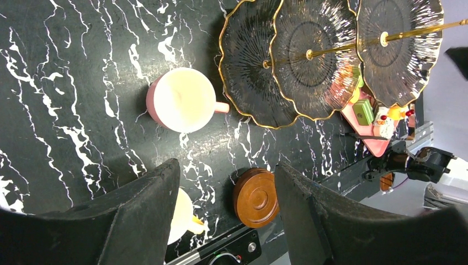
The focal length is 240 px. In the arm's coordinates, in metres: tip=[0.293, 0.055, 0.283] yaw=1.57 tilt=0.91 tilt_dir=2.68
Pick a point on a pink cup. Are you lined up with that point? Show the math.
Pink cup: pixel (182, 105)
Spot straight below the gripper: (144, 132)
Error right in the image ≈ 0.031 m
Error up in the image ≈ 0.041 m
Image right, in the arm's axes = (cos(yaw), sin(yaw)) = (cos(1.57), sin(1.57)) = (0.001, 1.000)
Image up, in the arm's axes = (-sin(yaw), cos(yaw)) = (-1.000, 0.001)
Move = error right · image right + error up · image up = 0.031 · (0.001, 1.000) + 0.041 · (-1.000, 0.001) = (-0.041, 0.031) m
New position = tip + move = (0.293, 0.055) + (-0.041, 0.031) = (0.252, 0.086) m
Length of the move = √((-0.041)² + 0.031²) = 0.051 m
Lined up (within 0.02 m)? 0.051 ≥ 0.02, so no
